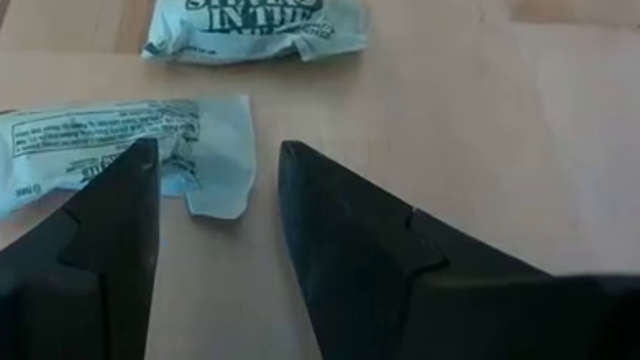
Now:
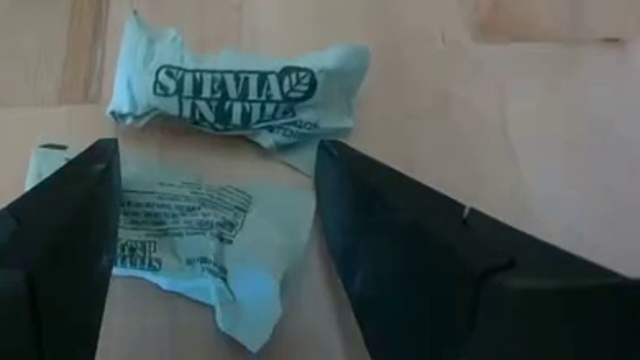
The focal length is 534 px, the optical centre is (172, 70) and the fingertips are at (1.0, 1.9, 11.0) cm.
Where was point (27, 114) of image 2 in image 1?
[84, 58]
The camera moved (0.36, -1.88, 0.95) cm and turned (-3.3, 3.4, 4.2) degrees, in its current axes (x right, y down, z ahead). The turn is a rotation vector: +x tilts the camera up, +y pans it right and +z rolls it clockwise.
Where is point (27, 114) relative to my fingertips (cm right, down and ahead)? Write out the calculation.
In image 1: (84, 58)
Lens distortion: small
Without the rotation = (84, 58) rotated by (3.3, -3.4, -4.2) degrees = (49, 35)
Parallax in y = 35 - 114 = -79 px
Pixels from centre = 35 - 70 = -35 px
Depth = (focal length * move down - pixels from centre * move ahead) / parallax = (534 * (-1.88) - (-35) * 0.95) / (-79) = (-1003.92 - (-33.25)) / (-79) = -970.67 / (-79) = 12.3 cm
Right of the camera = (x - centre x) * depth / focal length = (27 - 172) * 12.3 / 534 = -3.3 cm
Down from the camera = (y - centre y) * depth / focal length = (114 - 70) * 12.3 / 534 = 1.0 cm
From the fingertips = (right, down, depth) - fingertips = (-3.3, 1.0, 12.3) - (1.0, 1.9, 11.0) = (-4.3, -0.9, 1.3) cm
Between the fingers? maybe
